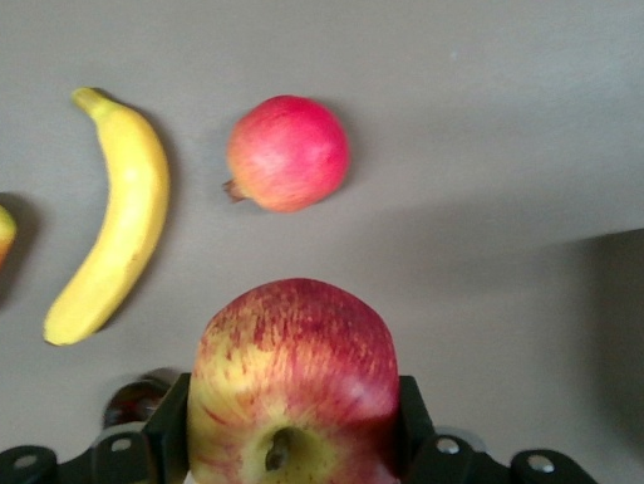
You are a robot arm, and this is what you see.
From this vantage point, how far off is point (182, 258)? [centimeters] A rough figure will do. About 38 cm
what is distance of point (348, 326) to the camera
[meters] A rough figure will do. About 0.14 m
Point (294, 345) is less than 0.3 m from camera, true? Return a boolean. True
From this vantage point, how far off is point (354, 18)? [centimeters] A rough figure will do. About 34 cm
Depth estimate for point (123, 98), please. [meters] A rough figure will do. About 0.36 m
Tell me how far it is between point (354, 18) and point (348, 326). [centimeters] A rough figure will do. About 27 cm
